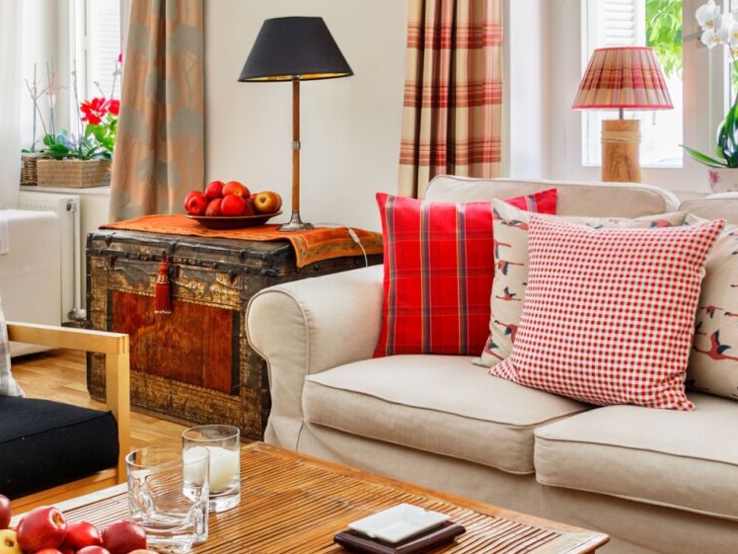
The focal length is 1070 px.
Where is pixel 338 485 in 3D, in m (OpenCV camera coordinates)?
(-0.05, 0.38, 1.94)

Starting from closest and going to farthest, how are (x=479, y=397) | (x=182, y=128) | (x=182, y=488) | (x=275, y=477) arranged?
(x=182, y=488) < (x=275, y=477) < (x=479, y=397) < (x=182, y=128)

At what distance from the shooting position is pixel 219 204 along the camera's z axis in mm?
3795

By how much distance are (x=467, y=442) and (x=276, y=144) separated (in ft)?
7.86

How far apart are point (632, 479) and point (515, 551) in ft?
1.71

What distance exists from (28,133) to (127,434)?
3.83m

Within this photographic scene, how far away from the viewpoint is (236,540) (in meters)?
1.67

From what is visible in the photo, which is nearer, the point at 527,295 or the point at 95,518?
the point at 95,518

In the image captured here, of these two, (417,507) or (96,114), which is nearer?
(417,507)

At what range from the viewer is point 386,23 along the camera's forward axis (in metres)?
4.05

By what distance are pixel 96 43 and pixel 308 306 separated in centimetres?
346

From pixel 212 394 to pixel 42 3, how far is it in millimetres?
3048

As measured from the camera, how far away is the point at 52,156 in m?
5.58

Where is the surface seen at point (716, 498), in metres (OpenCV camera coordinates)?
(0.64, 0.41, 1.95)

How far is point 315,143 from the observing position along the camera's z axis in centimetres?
437

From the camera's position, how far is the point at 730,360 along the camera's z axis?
2290mm

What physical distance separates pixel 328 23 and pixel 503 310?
1.95 metres

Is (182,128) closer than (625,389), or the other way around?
(625,389)

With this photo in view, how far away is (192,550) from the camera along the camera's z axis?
1.63 meters

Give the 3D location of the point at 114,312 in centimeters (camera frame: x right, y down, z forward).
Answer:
(-95, 13, 403)

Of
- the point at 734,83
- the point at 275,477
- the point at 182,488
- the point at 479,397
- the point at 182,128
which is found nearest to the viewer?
the point at 182,488

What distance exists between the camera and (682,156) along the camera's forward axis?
3.57m

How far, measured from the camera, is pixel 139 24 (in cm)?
464
